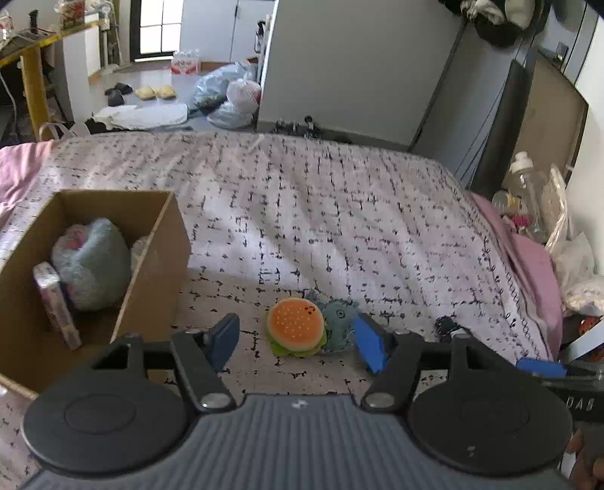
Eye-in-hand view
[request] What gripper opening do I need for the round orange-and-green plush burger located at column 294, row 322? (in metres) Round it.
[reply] Around 0.05 m, I'd say.
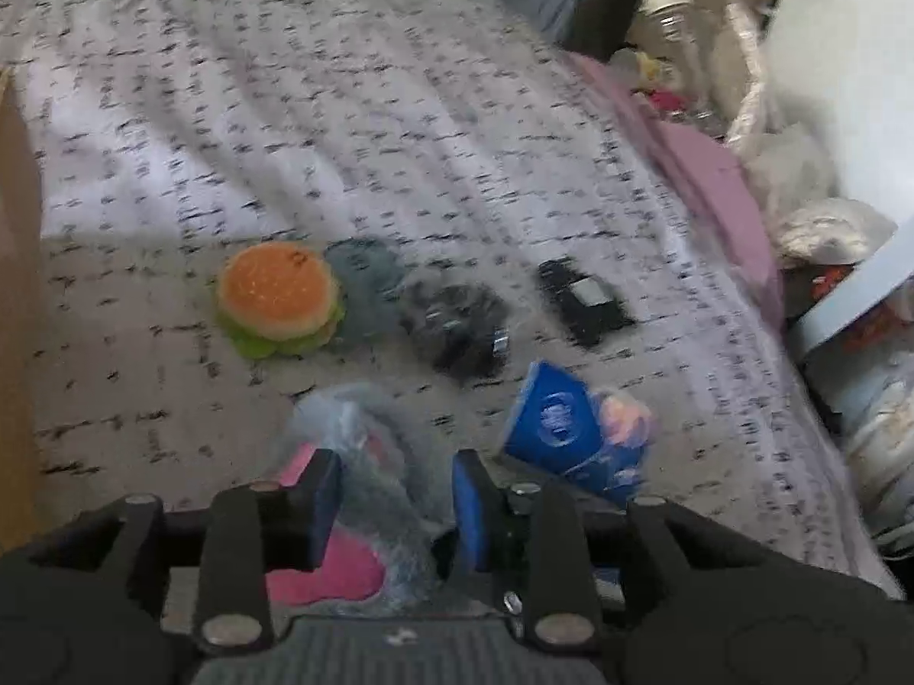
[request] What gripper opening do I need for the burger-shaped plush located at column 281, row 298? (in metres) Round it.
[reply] Around 0.06 m, I'd say.
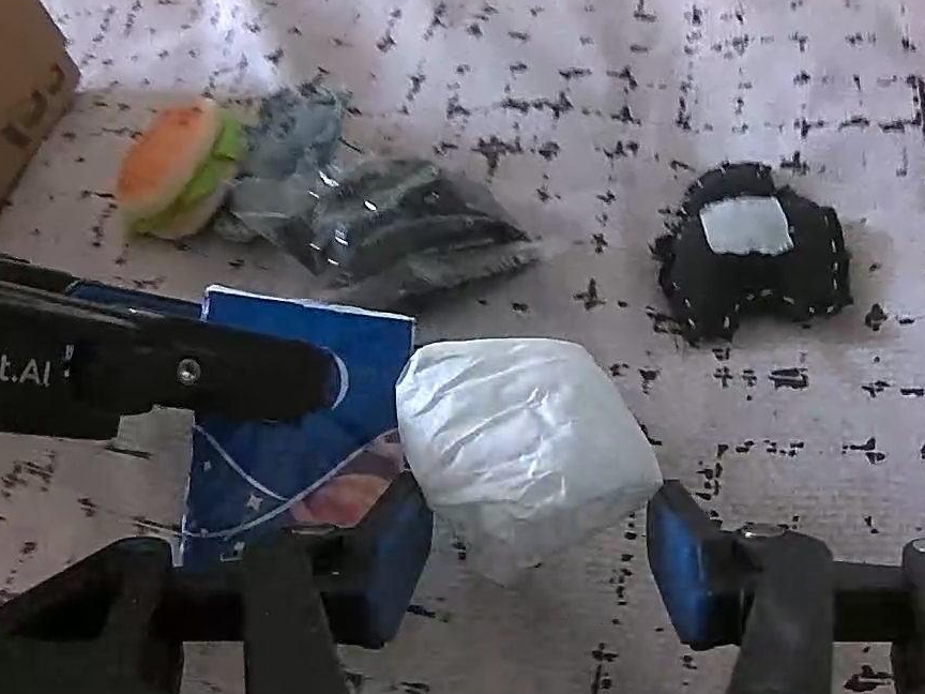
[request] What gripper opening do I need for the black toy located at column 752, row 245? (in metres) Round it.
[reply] Around 0.06 m, I'd say.
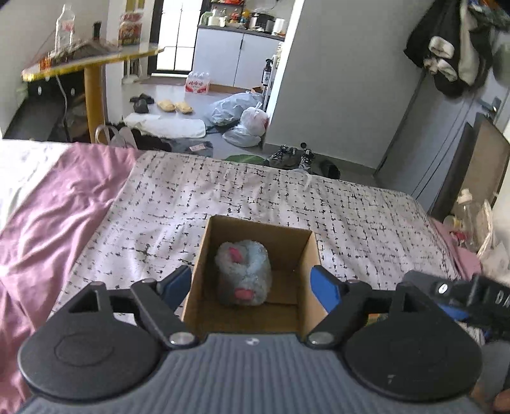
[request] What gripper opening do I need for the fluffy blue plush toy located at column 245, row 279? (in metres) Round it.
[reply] Around 0.07 m, I'd say.
